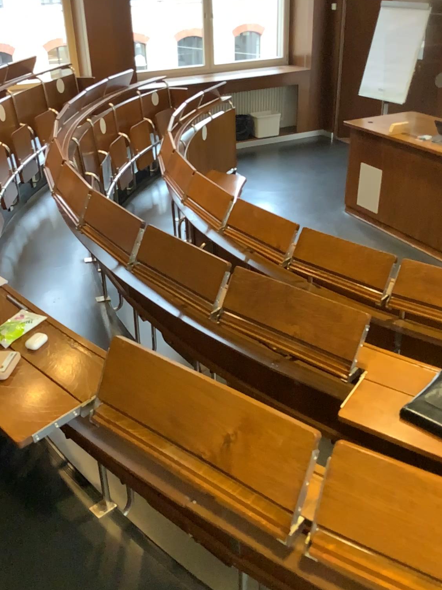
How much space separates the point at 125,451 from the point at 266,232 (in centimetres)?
197

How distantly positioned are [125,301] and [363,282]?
1334 millimetres

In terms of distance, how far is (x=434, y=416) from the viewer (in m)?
1.79

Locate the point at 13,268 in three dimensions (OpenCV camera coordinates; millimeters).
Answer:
(-1483, -190, 4435)

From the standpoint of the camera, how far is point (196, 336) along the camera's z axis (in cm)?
286

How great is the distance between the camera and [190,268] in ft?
8.03

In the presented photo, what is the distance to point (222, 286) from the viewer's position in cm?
231

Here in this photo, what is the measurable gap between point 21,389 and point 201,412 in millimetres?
543

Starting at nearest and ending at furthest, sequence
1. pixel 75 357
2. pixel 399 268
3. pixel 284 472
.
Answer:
pixel 284 472
pixel 75 357
pixel 399 268

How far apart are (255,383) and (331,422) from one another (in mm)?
530

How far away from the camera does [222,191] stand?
3.62m

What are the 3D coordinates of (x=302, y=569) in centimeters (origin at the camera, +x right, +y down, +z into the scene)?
(15, 52, 118)

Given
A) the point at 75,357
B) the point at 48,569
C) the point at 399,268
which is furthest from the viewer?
the point at 399,268

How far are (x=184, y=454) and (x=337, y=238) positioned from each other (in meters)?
1.84

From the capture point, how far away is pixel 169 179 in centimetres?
420

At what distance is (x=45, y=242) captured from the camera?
491cm

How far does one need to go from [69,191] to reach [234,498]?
2.54 meters

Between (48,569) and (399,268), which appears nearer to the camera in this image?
(48,569)

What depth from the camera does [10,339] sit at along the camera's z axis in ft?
5.72

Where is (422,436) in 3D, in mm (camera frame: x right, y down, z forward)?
(564, 395, 1747)

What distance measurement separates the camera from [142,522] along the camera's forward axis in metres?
2.35
